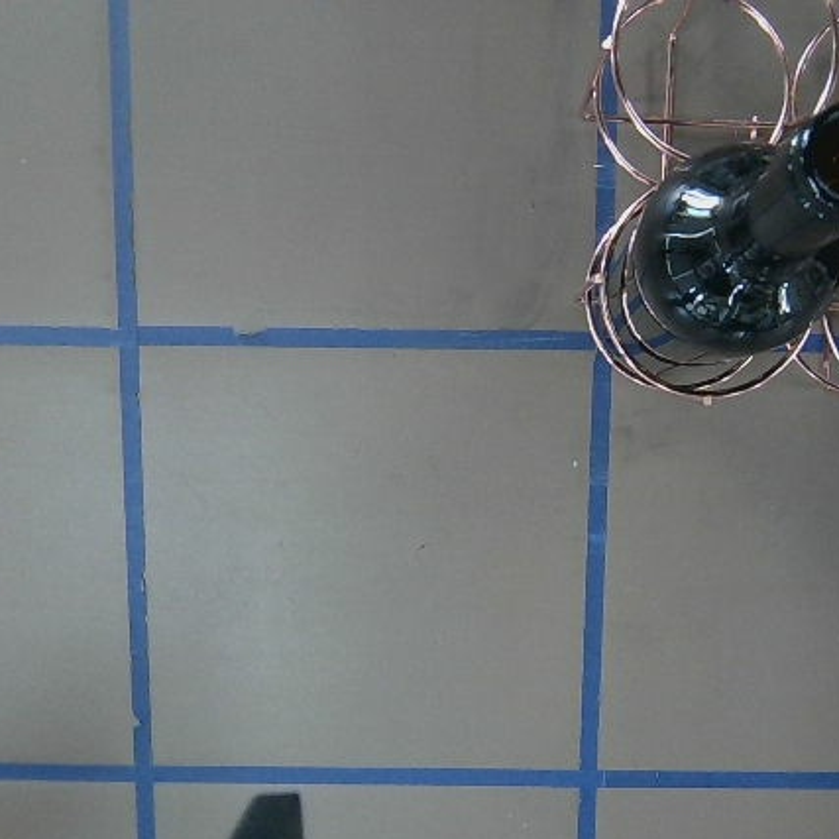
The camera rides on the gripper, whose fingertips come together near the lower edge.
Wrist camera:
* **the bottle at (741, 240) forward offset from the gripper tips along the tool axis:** 13cm
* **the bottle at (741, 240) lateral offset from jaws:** right 6cm
